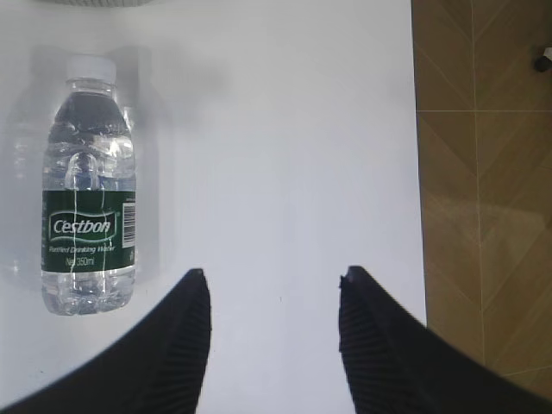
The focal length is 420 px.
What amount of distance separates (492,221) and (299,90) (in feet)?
3.66

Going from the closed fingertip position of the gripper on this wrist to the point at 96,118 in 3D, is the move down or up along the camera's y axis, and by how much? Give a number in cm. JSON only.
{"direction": "up", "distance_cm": 7.5}

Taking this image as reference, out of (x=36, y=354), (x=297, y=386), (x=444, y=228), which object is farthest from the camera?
(x=444, y=228)

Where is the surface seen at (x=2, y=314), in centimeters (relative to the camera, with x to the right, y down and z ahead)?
(-20.7, 9.3, 31.9)

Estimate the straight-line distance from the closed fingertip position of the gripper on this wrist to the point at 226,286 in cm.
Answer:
25.1

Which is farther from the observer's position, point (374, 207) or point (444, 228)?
point (444, 228)

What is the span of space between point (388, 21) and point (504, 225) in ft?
3.62

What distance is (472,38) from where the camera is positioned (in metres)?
1.26

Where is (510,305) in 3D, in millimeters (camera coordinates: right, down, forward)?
(710, 352, 1308)

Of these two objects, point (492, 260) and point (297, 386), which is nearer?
point (297, 386)

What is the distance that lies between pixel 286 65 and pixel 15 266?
0.27 meters

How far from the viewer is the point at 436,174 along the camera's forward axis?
4.042 feet

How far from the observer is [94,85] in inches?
11.76

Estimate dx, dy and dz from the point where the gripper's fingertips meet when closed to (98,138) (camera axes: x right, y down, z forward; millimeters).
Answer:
(-121, -61, 168)

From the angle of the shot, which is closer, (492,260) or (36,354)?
(36,354)

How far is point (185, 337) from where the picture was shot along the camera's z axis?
8.9cm

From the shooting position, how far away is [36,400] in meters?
0.06

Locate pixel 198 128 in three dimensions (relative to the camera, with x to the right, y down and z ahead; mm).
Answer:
(-67, -53, 358)

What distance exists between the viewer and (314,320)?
38.1 centimetres

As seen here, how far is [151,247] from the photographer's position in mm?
347

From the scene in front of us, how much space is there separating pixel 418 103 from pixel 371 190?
914 millimetres

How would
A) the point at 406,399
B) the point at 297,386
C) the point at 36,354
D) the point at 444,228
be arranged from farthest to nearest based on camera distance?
the point at 444,228
the point at 297,386
the point at 36,354
the point at 406,399

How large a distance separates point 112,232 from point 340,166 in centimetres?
20.3

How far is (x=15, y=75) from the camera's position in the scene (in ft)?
1.06

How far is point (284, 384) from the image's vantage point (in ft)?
1.23

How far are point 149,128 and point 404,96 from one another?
9.32 inches

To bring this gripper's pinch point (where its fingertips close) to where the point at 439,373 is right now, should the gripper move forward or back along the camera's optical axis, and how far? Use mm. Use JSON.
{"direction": "back", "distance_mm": 52}
